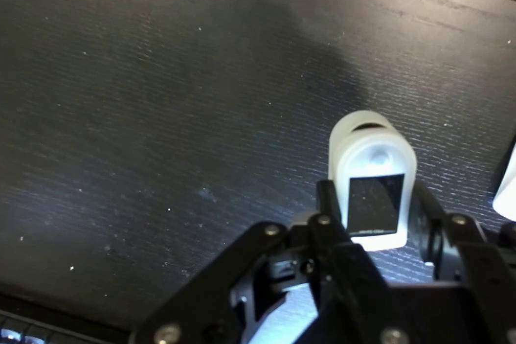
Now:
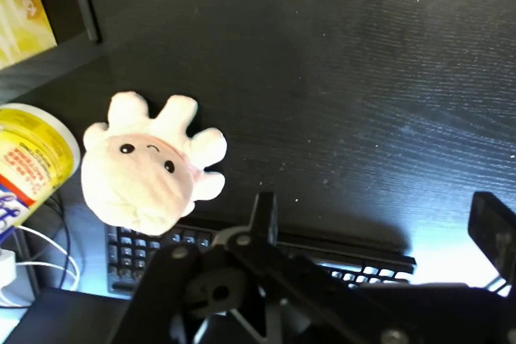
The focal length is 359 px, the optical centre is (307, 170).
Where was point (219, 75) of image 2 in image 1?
out of view
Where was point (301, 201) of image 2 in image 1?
[78, 271]
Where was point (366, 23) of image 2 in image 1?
[138, 47]
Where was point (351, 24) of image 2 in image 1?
[119, 46]
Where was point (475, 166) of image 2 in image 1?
hidden
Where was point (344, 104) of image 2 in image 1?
[121, 148]
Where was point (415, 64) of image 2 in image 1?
[207, 109]
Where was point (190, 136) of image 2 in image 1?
out of view
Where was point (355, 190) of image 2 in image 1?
[148, 264]
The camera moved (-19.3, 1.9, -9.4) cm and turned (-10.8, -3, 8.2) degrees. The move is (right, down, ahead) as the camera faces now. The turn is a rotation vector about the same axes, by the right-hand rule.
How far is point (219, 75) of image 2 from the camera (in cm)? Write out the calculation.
Same point in image 1: out of view, so can't triangulate
Estimated depth ≈ 39.2 cm
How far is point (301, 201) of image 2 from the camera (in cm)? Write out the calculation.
Same point in image 1: (78, 271)
Lens distortion: small
Without the rotation = (78, 271) rotated by (10.8, 3, -8.2) degrees = (123, 227)
Disparity in x = 123 − 301 = -178 px
Pixels from centre = 123 − 307 = -184 px
Depth = (focal length × move right − pixels from centre × move ahead) / disparity = (359 × (-19.3) − (-184) × (-9.4)) / (-178) = (-6928.7 − 1729.6) / (-178) = -8658.3 / (-178) = 48.6 cm
